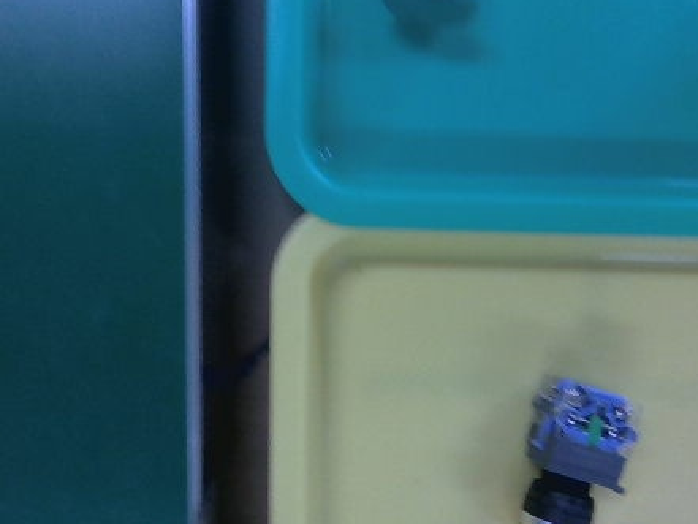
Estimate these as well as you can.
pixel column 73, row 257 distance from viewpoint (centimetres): 24.0
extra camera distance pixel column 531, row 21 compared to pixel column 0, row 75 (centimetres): 8.2
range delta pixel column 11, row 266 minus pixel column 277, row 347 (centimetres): -5.1
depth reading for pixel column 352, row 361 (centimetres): 32.0
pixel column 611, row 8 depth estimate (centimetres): 31.8
